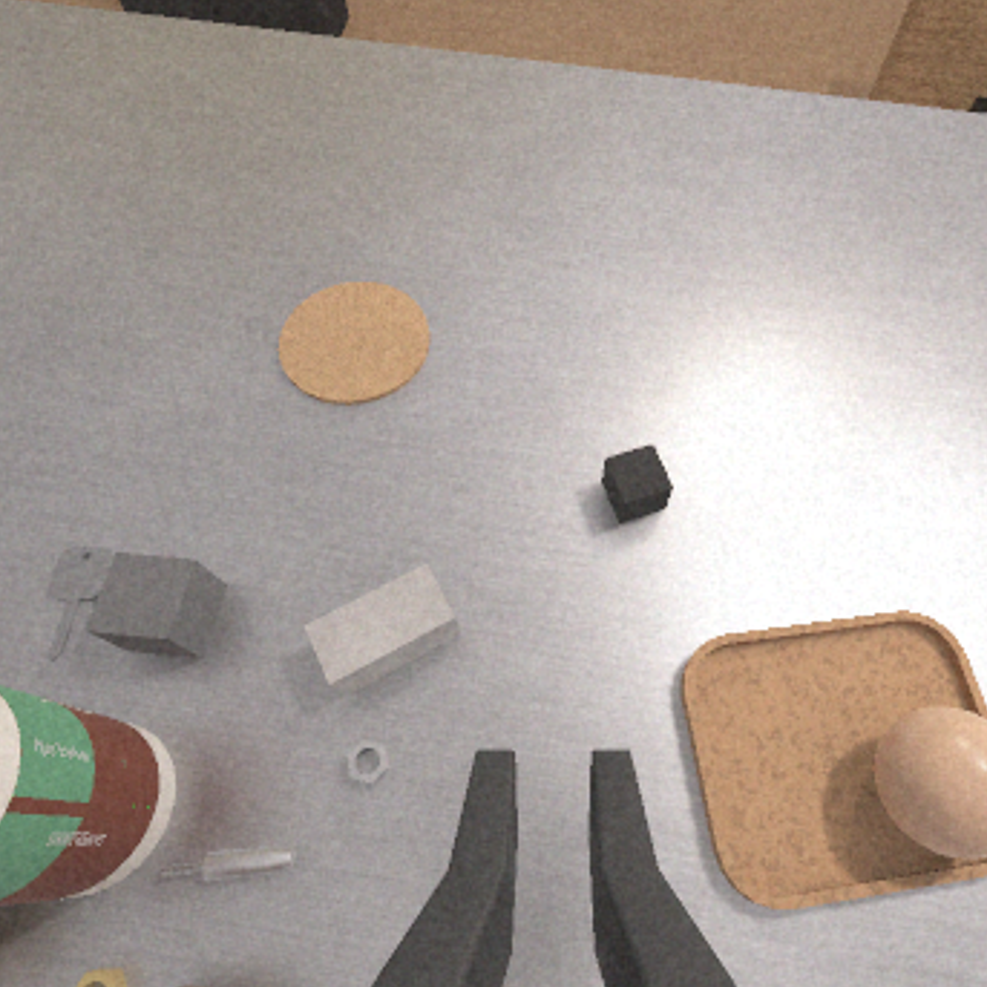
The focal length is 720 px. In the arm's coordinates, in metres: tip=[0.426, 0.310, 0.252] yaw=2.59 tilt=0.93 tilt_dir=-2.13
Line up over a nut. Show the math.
Nut: pixel (381, 769)
Spot straight below the gripper: (547, 823)
Gap right in the image ≈ -0.071 m
Gap up in the image ≈ 0.021 m
Image right, in the arm's axes = (cos(yaw), sin(yaw)) = (cos(2.59), sin(2.59)) = (-0.852, 0.524)
Image up, in the arm's axes = (-sin(yaw), cos(yaw)) = (-0.524, -0.852)
Move = gap right · image right + gap up · image up = -0.071 · (-0.852, 0.524) + 0.021 · (-0.524, -0.852) = (0.049, -0.055) m
Target = tip + move = (0.426, 0.310) + (0.049, -0.055) = (0.475, 0.255) m
Length of the move = √(0.049² + (-0.055)²) = 0.074 m
Lined up before the move (within 0.02 m)? 0.074 ≥ 0.02, so no
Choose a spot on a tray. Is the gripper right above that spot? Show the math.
Tray: pixel (812, 755)
Spot straight below the gripper: (547, 823)
Gap right in the image ≈ 0.119 m
Gap up in the image ≈ 0.026 m
Image right, in the arm's axes = (cos(yaw), sin(yaw)) = (cos(2.59), sin(2.59)) = (-0.852, 0.524)
Image up, in the arm's axes = (-sin(yaw), cos(yaw)) = (-0.524, -0.852)
Move = gap right · image right + gap up · image up = 0.119 · (-0.852, 0.524) + 0.026 · (-0.524, -0.852) = (-0.115, 0.040) m
Target = tip + move = (0.426, 0.310) + (-0.115, 0.040) = (0.311, 0.350) m
Length of the move = √((-0.115)² + 0.040²) = 0.122 m
Lined up (within 0.02 m)? 0.122 ≥ 0.02, so no
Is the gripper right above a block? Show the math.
Block: pixel (381, 631)
Spot straight below the gripper: (547, 823)
Gap right in the image ≈ -0.074 m
Gap up in the image ≈ 0.076 m
Image right, in the arm's axes = (cos(yaw), sin(yaw)) = (cos(2.59), sin(2.59)) = (-0.852, 0.524)
Image up, in the arm's axes = (-sin(yaw), cos(yaw)) = (-0.524, -0.852)
Move = gap right · image right + gap up · image up = -0.074 · (-0.852, 0.524) + 0.076 · (-0.524, -0.852) = (0.023, -0.104) m
Target = tip + move = (0.426, 0.310) + (0.023, -0.104) = (0.449, 0.206) m
Length of the move = √(0.023² + (-0.104)²) = 0.107 m
Lined up (within 0.02 m)? 0.107 ≥ 0.02, so no
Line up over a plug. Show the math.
Plug: pixel (237, 864)
Spot straight below the gripper: (547, 823)
Gap right in the image ≈ -0.125 m
Gap up in the image ≈ -0.015 m
Image right, in the arm's axes = (cos(yaw), sin(yaw)) = (cos(2.59), sin(2.59)) = (-0.852, 0.524)
Image up, in the arm's axes = (-sin(yaw), cos(yaw)) = (-0.524, -0.852)
Move = gap right · image right + gap up · image up = -0.125 · (-0.852, 0.524) + (-0.015) · (-0.524, -0.852) = (0.114, -0.053) m
Target = tip + move = (0.426, 0.310) + (0.114, -0.053) = (0.540, 0.257) m
Length of the move = √(0.114² + (-0.053)²) = 0.126 m
Lined up before the move (within 0.02 m)? 0.126 ≥ 0.02, so no
